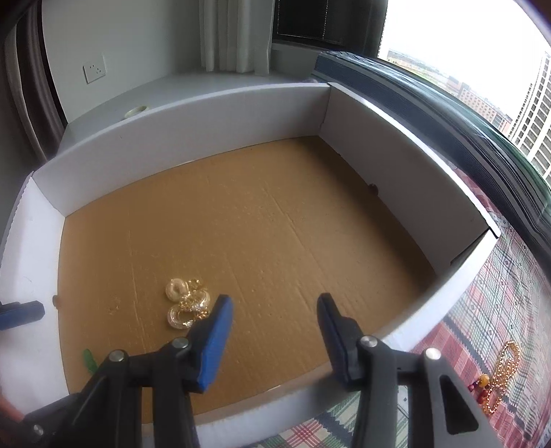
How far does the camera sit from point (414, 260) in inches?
8.8 inches.

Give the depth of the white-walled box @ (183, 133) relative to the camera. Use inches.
10.5 inches.

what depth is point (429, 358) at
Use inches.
2.4 inches.

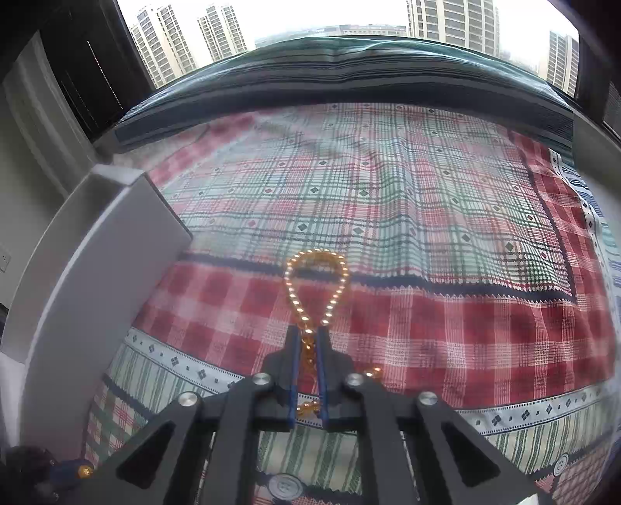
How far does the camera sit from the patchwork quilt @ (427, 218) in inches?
7.8 inches.

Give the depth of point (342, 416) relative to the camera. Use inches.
2.5 inches.

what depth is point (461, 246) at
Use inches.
6.8 inches.

